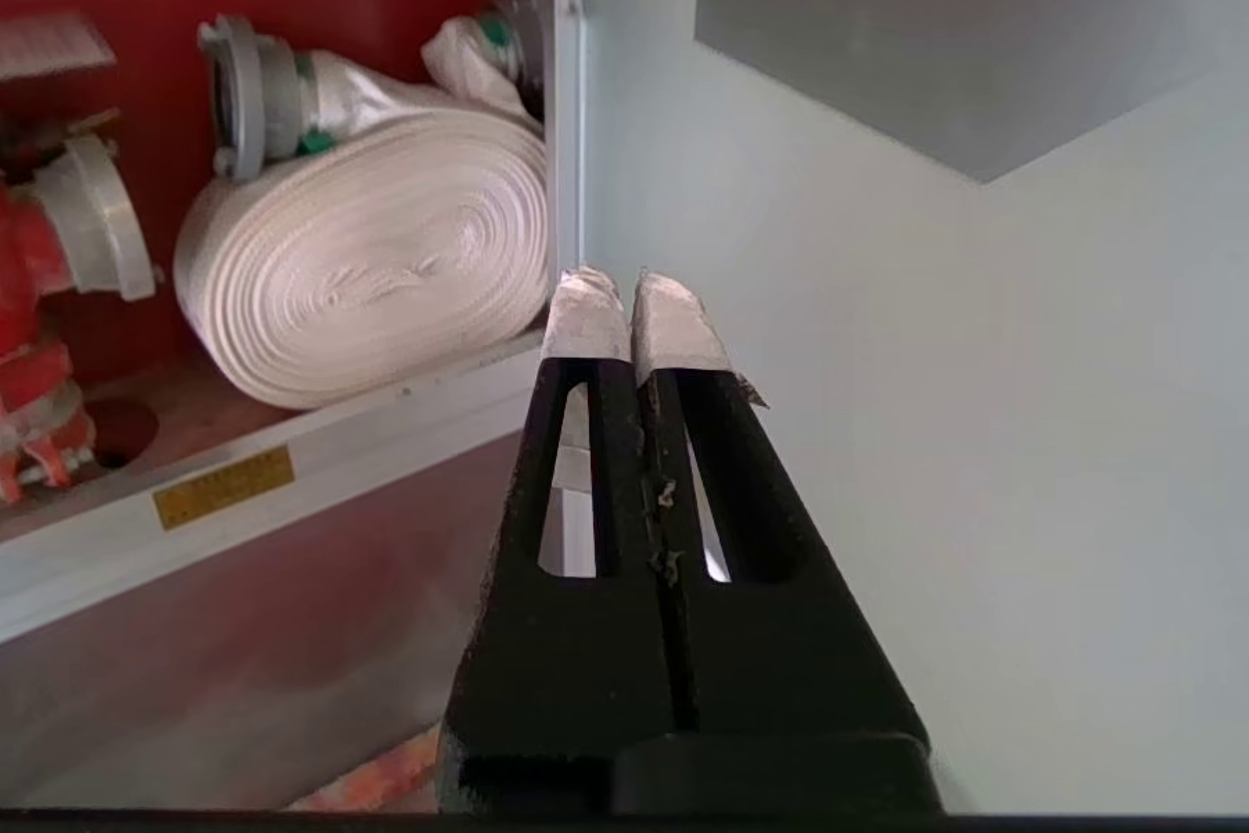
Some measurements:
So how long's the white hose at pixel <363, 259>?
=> 26.5 cm
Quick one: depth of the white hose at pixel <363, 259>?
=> 63.7 cm
